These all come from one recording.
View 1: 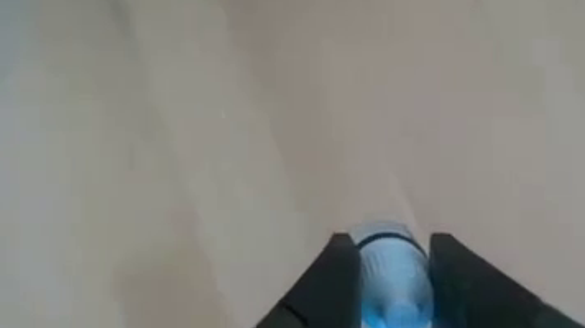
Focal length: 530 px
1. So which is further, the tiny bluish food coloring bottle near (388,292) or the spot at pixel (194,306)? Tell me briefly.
The spot at pixel (194,306) is further away.
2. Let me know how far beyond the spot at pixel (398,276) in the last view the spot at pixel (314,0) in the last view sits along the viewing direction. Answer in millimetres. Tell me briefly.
It's 164 millimeters farther away.
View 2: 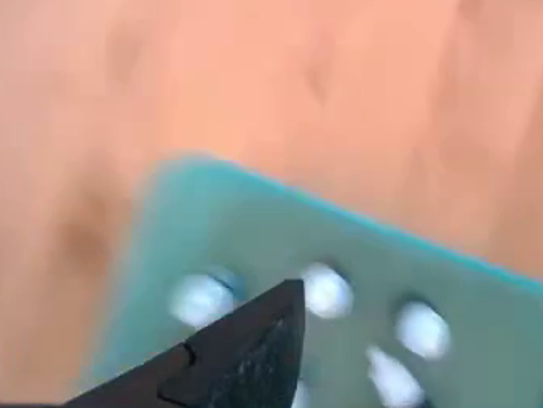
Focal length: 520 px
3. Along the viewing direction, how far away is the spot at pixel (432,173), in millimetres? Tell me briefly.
Estimated at 225 millimeters.
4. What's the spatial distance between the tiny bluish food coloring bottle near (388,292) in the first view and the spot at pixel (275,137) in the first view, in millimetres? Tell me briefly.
It comes to 162 millimeters.
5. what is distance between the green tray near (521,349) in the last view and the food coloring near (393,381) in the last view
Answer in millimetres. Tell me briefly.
Looks like 61 millimeters.
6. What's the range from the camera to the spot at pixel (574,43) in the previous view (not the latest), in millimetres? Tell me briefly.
Depth: 236 millimeters.
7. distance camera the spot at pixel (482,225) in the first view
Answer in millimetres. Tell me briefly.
It's roughly 229 millimeters from the lens.
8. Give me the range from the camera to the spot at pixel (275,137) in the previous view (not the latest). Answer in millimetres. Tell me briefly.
Maybe 248 millimeters.
